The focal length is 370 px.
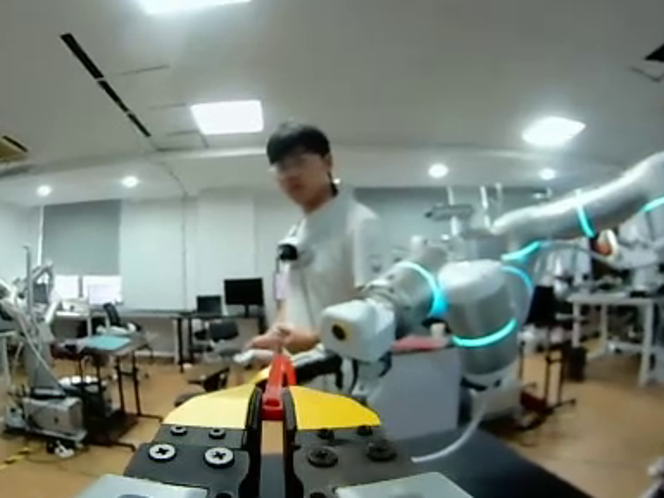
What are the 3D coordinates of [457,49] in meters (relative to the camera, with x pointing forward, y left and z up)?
(2.224, -0.950, 1.394)

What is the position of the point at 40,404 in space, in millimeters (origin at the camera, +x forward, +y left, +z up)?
(1699, 1884, -1094)

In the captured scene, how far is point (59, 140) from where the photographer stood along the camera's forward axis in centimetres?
275.7

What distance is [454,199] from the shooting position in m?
5.52

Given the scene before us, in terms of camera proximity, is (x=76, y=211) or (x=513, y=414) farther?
(x=76, y=211)

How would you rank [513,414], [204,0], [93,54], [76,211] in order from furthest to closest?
[76,211]
[513,414]
[93,54]
[204,0]

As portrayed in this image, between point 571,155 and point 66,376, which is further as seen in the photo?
point 571,155

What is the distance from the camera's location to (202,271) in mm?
4954

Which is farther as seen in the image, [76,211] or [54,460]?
[76,211]

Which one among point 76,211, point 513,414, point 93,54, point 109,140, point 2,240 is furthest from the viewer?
point 76,211

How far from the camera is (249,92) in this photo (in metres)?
2.64

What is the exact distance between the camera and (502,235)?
32.27 inches

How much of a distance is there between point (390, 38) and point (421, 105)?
3.707 ft

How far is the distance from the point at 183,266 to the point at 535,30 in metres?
4.97

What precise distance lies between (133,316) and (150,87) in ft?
11.83

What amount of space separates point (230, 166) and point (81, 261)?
290.1cm

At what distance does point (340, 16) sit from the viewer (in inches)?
72.83

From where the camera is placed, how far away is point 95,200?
471.3 centimetres

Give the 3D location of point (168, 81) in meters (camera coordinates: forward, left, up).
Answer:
(2.277, 1.169, 1.231)

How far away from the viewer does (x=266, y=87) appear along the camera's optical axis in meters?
2.59

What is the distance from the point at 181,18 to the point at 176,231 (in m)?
3.73

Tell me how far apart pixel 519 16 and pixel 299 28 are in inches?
57.29

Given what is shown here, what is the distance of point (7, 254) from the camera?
3.78 m
